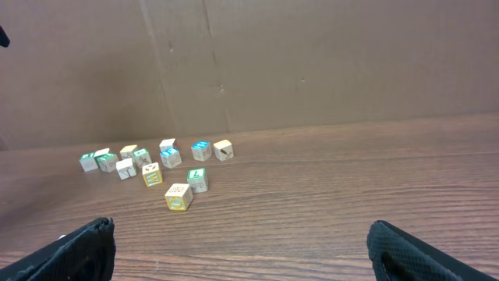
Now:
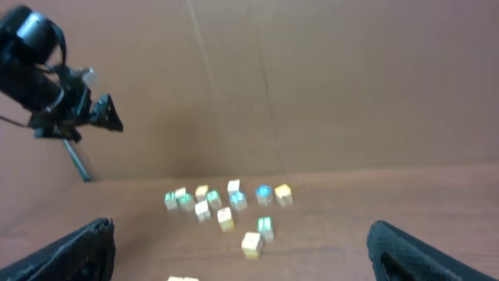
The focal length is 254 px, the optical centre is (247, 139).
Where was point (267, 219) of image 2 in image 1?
[201, 170]
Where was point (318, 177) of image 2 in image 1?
[263, 134]
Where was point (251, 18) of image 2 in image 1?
out of view
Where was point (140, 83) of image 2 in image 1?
[54, 17]
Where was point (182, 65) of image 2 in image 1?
out of view
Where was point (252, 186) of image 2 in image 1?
[188, 144]
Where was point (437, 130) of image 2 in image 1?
[383, 81]
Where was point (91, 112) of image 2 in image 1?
out of view
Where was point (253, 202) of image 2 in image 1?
[188, 159]
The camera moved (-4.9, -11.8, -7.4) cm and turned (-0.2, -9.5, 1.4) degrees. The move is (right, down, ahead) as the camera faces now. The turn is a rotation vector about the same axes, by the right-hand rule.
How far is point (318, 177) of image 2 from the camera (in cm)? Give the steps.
Match in image 1: (263, 134)
Lens distortion: small
With the camera's turn undone = (263, 134) rotated by (0.2, 9.5, -1.4) degrees = (306, 132)
Shift in y = 132 − 177 = -45 px
Pixels from centre = 132 − 139 = -7 px
Depth = (focal length × move down − pixels from centre × move ahead) / shift = (254 × (-11.8) − (-7) × (-7.4)) / (-45) = (-2997.2 − 51.8) / (-45) = -3049 / (-45) = 67.8 cm
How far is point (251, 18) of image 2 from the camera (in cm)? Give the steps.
Match in image 1: out of view, so can't triangulate
Depth by eye ≈ 57.0 cm
